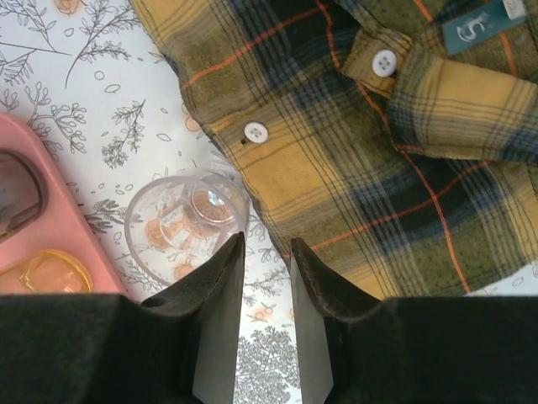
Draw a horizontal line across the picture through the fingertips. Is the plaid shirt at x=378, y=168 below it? no
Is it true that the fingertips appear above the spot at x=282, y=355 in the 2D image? yes
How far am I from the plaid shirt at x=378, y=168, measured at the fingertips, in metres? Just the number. 0.071
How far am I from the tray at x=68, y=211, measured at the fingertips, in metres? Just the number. 0.178
